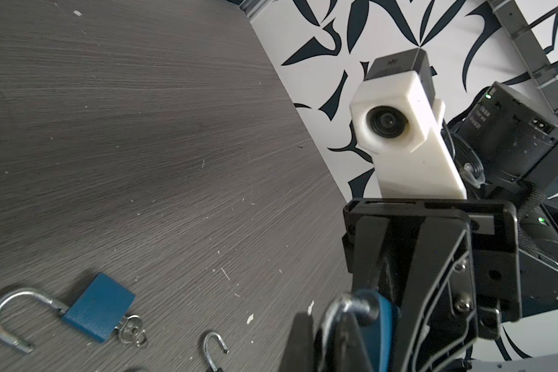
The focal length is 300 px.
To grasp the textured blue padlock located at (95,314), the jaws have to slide left.
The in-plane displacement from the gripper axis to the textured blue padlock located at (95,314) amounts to 17.0cm to the left and 11.1cm down.
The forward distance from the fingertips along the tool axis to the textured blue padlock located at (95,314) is 9.6cm.
